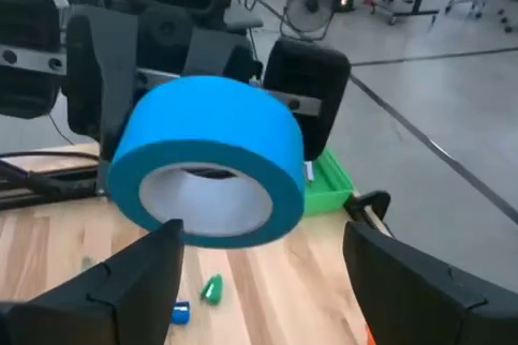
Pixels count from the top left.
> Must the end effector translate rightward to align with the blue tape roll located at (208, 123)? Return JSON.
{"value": false}
